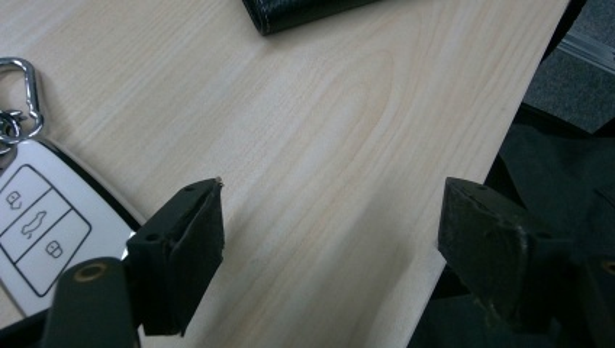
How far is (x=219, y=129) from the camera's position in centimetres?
12.6

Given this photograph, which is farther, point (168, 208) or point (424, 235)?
point (424, 235)

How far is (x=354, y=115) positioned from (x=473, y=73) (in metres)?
0.061

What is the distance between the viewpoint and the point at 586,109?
3.055 ft

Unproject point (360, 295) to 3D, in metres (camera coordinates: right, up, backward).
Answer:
(0.018, -0.041, -0.108)

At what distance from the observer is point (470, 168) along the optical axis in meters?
0.126

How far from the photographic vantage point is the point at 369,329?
0.104m

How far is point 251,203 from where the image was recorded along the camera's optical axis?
0.116 metres

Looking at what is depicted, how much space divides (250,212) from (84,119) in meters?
0.077

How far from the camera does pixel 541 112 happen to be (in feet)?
1.145

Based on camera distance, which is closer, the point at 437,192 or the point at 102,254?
the point at 102,254

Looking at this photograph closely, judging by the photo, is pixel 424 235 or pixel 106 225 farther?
pixel 424 235

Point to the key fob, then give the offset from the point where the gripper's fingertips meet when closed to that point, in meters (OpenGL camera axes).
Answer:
[39,224], offset (-0.090, -0.008, 0.019)

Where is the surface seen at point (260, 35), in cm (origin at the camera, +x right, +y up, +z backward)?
(-2.2, 6.3, -14.3)

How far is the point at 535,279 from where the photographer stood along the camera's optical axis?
0.062 meters

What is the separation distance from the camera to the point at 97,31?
139mm

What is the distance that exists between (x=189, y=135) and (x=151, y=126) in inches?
0.61

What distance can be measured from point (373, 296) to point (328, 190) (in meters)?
0.040
